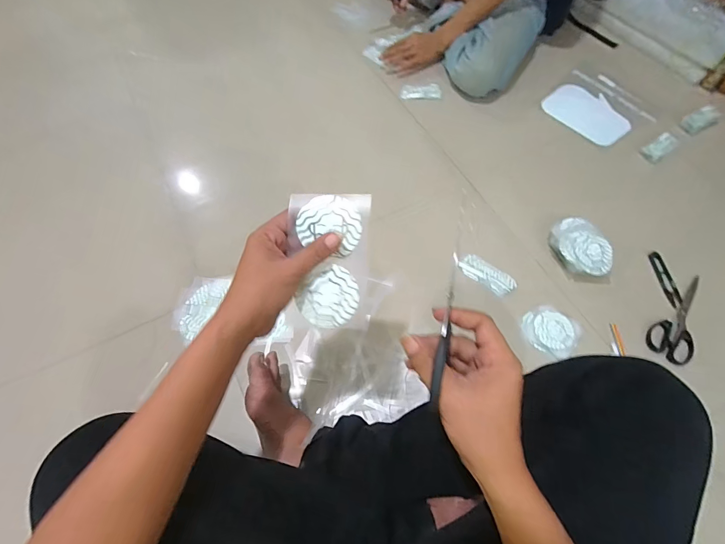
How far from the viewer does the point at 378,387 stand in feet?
2.062

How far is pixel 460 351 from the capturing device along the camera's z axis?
1.194 feet

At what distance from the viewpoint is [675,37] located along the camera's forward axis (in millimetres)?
1005

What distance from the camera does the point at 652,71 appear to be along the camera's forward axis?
100.4 centimetres

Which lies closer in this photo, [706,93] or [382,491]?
[382,491]

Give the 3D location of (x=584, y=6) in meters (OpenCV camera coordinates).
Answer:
(0.654, -0.782, 1.092)

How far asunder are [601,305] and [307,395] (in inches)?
22.38

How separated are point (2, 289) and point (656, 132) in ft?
7.274

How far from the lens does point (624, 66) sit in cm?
102.1

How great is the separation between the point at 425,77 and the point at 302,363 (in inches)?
31.31

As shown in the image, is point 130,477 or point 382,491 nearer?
point 130,477

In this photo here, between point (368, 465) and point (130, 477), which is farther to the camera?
point (368, 465)

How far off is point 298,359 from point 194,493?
0.862 ft

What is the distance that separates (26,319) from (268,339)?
1455 mm

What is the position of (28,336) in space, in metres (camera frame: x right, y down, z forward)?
(-1.326, 0.255, 1.496)

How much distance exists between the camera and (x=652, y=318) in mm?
679

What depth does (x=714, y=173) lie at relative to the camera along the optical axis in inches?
34.63

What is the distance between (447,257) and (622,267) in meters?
0.340

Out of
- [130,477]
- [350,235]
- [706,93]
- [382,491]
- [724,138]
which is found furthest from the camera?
[706,93]

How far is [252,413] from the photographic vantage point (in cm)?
52.0

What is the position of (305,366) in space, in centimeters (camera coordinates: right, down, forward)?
(-9.7, 16.2, 64.0)

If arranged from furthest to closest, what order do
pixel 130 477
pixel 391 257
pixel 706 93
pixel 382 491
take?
pixel 706 93
pixel 391 257
pixel 382 491
pixel 130 477

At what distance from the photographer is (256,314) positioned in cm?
35.9
